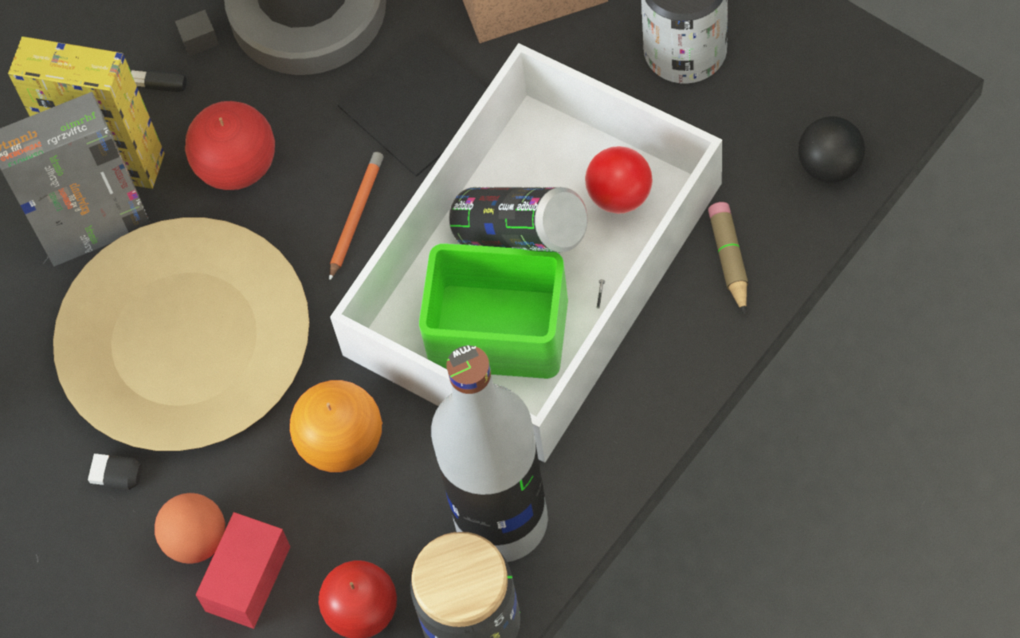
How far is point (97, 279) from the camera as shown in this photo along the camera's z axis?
2.040m

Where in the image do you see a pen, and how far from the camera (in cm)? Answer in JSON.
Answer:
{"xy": [355, 213], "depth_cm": 205.5}

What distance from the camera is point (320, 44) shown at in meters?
2.103

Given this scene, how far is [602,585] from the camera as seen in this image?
255.7cm

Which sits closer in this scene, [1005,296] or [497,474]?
[497,474]

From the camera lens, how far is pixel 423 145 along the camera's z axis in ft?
6.843

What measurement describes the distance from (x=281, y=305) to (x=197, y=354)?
0.273 ft

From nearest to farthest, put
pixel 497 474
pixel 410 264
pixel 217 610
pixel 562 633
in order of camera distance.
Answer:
pixel 497 474
pixel 217 610
pixel 410 264
pixel 562 633

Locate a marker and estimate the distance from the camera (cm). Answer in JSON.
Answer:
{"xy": [729, 252], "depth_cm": 200.1}

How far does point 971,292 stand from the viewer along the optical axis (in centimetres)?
267.6

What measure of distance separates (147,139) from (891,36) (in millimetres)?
663

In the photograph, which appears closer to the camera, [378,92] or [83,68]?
[83,68]

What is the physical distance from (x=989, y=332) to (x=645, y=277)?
810 mm

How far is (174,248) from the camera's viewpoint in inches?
80.74

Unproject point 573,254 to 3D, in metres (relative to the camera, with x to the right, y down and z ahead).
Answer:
(0.054, -0.055, 2.028)

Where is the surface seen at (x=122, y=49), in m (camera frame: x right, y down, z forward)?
(-0.354, -0.246, 2.158)

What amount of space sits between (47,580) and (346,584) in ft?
0.865

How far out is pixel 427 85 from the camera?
211.2 cm

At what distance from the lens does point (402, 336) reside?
2.006 metres
